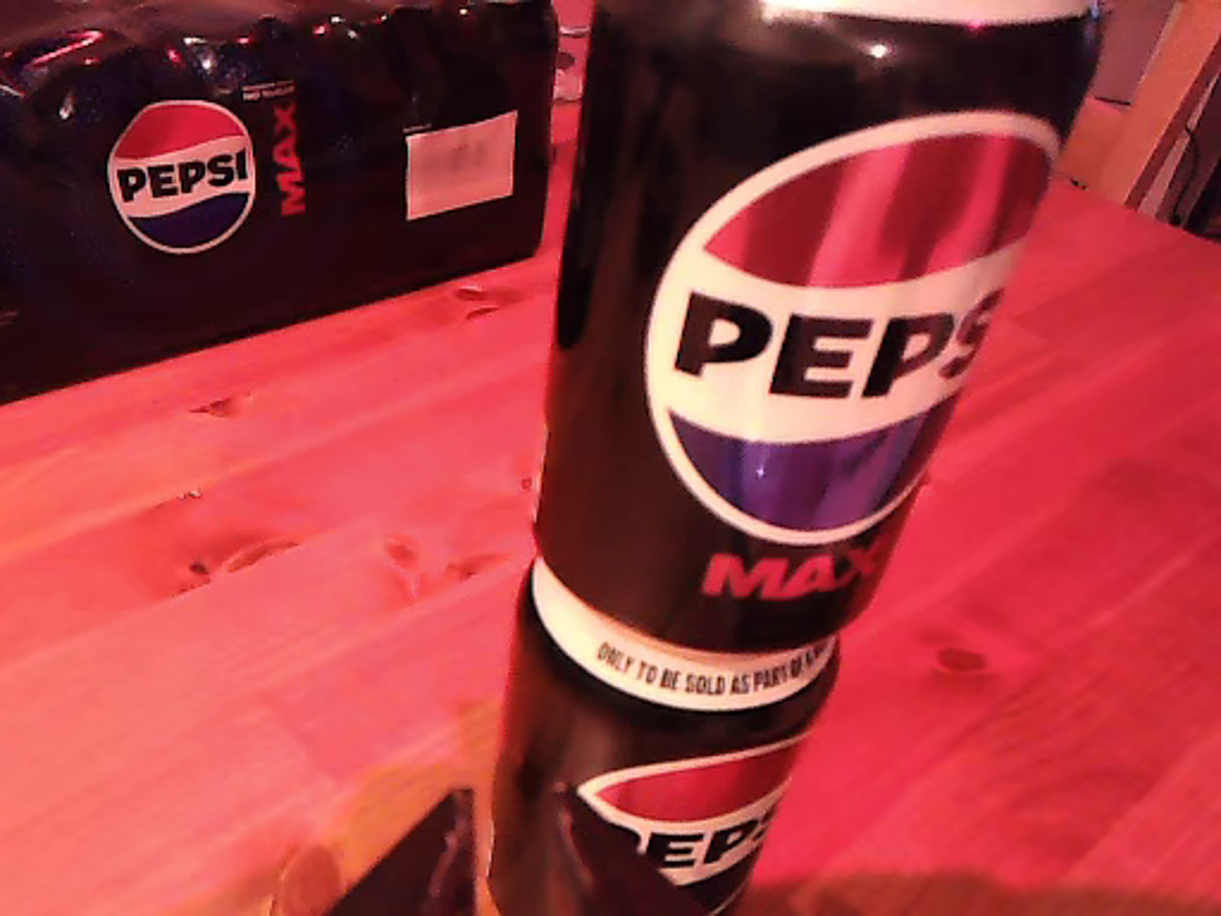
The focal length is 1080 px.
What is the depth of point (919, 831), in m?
0.303
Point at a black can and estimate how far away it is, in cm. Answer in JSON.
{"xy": [809, 177], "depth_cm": 12.5}
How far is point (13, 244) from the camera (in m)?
0.387
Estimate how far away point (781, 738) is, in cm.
19.9
